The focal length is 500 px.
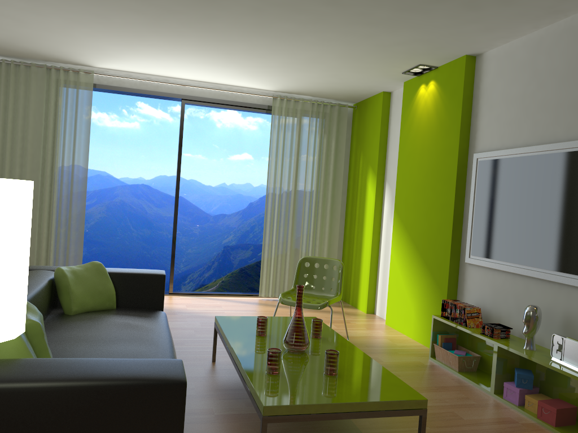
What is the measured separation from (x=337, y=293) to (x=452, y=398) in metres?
1.40

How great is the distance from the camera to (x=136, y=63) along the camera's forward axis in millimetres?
5432

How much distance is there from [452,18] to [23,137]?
4.63m

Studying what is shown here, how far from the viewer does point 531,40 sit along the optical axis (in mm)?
3727

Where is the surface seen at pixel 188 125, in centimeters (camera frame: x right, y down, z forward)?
(-246, -223, 1223)

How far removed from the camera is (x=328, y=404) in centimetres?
226

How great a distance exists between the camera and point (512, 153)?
3.80m

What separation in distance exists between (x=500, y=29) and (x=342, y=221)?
3.50 metres

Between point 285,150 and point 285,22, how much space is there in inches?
103

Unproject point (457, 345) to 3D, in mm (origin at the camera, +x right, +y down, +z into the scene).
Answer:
(1425, 1091, 4233)

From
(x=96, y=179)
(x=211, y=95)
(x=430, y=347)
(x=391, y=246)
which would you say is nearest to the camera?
(x=430, y=347)

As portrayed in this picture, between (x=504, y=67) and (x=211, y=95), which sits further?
(x=211, y=95)

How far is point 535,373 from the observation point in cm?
344

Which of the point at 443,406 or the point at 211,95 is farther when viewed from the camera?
the point at 211,95

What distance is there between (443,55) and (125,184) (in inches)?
358

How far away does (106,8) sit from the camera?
384cm

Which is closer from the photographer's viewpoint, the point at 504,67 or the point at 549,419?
the point at 549,419

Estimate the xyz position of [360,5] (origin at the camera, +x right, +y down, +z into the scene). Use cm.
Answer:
(49, -146, 345)

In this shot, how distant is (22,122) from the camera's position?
5567mm

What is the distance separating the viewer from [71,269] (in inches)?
139

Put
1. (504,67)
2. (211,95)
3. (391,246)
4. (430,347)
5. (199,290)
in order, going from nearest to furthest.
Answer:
(504,67)
(430,347)
(391,246)
(211,95)
(199,290)

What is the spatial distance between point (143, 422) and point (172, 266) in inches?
185

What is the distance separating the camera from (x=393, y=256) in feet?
17.6
